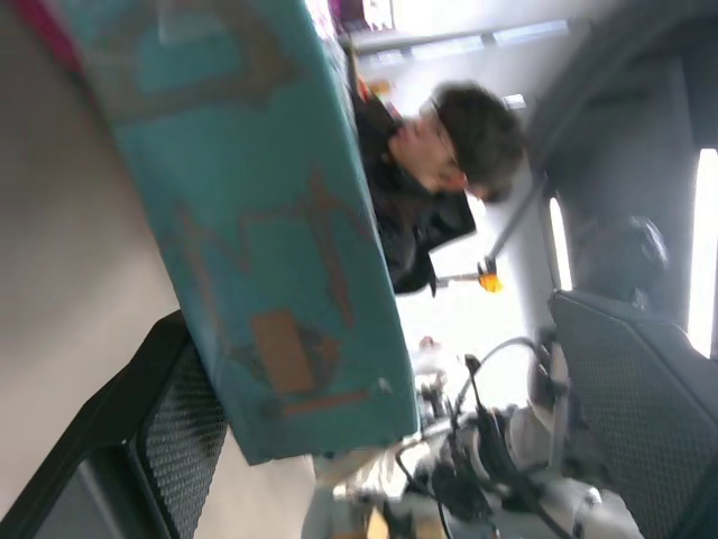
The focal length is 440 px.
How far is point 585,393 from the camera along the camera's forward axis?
8.5 cm

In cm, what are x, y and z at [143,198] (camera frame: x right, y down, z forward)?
(-3.1, -1.0, 6.2)

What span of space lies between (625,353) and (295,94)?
6.5cm

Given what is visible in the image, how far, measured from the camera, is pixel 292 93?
60 mm

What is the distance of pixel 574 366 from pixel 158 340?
3.13 inches

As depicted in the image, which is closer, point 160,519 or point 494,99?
point 160,519

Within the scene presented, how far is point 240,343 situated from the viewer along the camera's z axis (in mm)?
68

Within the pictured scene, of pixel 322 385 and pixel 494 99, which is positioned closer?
pixel 322 385

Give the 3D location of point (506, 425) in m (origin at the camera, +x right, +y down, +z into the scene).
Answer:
(0.125, 0.132, 0.378)

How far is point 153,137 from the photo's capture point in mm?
61

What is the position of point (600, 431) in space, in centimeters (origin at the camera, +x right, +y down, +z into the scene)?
(4.4, 2.9, 8.0)

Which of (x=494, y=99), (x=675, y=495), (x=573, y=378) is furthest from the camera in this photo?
(x=494, y=99)

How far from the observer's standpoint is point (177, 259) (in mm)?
64

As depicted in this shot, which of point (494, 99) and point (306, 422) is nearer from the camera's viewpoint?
point (306, 422)

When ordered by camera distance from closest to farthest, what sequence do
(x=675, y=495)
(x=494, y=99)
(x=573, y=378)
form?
(x=675, y=495) < (x=573, y=378) < (x=494, y=99)

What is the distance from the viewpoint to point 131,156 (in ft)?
0.201

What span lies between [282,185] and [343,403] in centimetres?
3.6

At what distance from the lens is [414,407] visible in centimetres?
7.9

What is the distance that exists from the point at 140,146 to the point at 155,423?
0.125ft

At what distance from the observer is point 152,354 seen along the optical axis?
6.7 cm

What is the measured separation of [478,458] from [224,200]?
391 mm

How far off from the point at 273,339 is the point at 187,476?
25 millimetres

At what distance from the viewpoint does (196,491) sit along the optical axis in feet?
0.229
